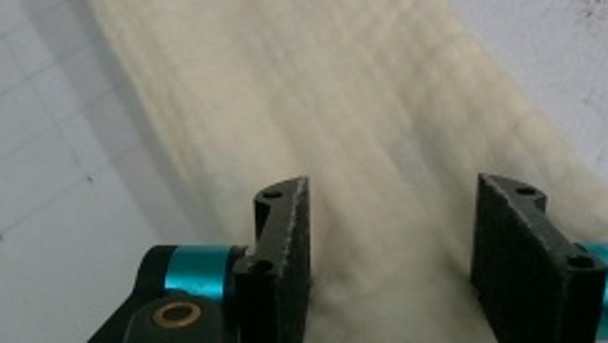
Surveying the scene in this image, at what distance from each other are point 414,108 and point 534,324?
0.063 metres

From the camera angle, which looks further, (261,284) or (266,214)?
(266,214)

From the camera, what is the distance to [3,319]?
0.121 meters

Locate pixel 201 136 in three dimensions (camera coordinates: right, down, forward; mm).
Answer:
(-22, -8, 123)

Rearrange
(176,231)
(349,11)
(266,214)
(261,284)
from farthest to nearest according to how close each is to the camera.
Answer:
(349,11), (176,231), (266,214), (261,284)

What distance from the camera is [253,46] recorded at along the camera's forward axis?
14.3cm

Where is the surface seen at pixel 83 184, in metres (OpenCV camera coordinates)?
(-0.053, 0.003, 0.134)

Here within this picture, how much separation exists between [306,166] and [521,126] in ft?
0.151

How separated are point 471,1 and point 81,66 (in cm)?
10.7

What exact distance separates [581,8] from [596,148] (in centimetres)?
4.3

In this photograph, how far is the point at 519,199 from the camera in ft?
0.276

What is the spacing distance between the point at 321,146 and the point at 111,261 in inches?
2.11

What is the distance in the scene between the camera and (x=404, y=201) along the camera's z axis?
110 mm

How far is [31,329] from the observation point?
118 mm

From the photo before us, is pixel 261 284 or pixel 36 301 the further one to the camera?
pixel 36 301

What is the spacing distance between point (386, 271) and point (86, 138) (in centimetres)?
8.5

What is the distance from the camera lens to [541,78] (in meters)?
0.132

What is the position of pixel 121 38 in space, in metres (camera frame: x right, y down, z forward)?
(-0.049, -0.036, 0.152)

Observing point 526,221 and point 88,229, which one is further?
point 88,229

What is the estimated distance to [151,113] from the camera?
14.0 centimetres

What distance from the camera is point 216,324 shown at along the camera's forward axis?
0.066 meters

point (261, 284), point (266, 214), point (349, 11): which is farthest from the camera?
point (349, 11)

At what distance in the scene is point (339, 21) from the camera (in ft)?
0.474
